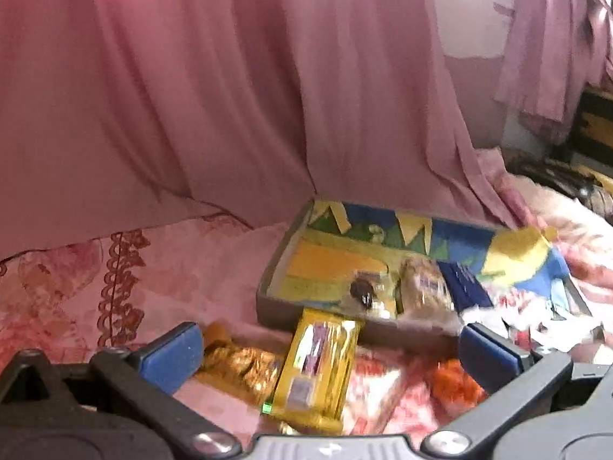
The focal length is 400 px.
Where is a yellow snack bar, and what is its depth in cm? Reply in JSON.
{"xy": [308, 399], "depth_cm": 27.5}
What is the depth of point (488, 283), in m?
0.49
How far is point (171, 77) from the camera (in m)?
0.50
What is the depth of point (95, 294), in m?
0.36
